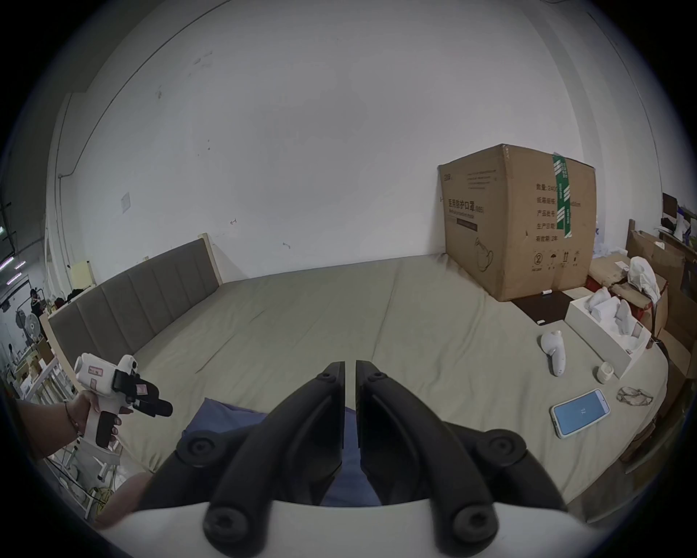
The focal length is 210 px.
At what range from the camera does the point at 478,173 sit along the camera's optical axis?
1.876ft

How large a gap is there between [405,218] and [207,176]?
130.2 centimetres

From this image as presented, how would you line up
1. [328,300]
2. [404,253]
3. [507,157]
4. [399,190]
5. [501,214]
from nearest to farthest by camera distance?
[507,157]
[501,214]
[328,300]
[399,190]
[404,253]

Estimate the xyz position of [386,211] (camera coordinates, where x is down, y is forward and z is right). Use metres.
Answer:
(-0.369, 1.079, 0.207)

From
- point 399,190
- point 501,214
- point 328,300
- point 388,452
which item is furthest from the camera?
point 399,190

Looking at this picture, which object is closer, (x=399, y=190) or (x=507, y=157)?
(x=507, y=157)

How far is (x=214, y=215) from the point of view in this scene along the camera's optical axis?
115.1 cm

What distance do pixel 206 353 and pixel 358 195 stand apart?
1.01 meters

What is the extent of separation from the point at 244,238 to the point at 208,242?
313 mm

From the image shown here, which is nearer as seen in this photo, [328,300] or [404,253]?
[328,300]

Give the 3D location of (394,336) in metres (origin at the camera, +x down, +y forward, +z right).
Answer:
(0.151, 0.524, 0.121)

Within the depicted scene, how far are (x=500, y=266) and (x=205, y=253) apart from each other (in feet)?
5.21

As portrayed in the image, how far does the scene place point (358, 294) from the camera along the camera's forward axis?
789 mm

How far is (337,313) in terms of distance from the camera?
0.68m

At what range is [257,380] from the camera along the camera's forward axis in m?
0.43

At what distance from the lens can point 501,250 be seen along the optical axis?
0.53 m

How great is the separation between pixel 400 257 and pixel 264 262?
2.769ft

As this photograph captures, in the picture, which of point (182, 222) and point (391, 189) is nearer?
point (391, 189)

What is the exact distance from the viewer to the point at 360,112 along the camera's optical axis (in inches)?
34.37

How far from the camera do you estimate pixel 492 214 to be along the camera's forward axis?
551 millimetres

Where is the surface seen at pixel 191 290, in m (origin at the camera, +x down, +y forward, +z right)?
(0.069, 1.009, -0.947)

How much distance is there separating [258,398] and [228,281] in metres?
1.18

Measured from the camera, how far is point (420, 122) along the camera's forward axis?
862 mm
